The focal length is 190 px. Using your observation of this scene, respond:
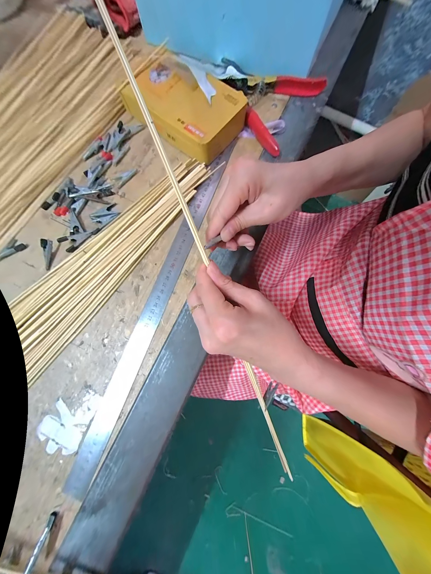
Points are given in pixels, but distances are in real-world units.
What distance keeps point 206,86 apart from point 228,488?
124.0 cm

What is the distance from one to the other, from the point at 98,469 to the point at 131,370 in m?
0.113

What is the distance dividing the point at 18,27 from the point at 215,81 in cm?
42.9

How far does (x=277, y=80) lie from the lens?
30.3 centimetres

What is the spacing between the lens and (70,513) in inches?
8.45

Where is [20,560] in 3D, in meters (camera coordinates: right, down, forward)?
(-0.214, 0.301, 0.205)

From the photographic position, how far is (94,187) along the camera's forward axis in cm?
28.6

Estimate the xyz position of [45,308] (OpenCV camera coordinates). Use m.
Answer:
(-0.231, 0.029, 0.253)

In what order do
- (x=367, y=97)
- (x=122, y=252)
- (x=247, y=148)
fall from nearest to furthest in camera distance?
(x=122, y=252) < (x=247, y=148) < (x=367, y=97)

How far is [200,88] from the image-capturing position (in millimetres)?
274

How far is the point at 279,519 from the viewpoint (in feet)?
2.431

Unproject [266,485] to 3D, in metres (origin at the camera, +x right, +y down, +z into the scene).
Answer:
(0.214, 0.832, 0.780)

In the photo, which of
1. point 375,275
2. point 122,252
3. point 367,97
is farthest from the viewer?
point 367,97

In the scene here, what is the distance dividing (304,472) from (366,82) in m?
1.525

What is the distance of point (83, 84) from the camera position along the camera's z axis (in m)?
0.323

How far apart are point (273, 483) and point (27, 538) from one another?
2.941 ft

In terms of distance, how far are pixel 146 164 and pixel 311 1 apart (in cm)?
36.7

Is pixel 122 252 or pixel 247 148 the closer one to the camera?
pixel 122 252

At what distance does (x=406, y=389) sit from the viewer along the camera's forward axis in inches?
8.30

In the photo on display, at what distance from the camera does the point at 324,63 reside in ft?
1.085

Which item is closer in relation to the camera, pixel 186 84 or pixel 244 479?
pixel 186 84

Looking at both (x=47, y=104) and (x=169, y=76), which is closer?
(x=169, y=76)
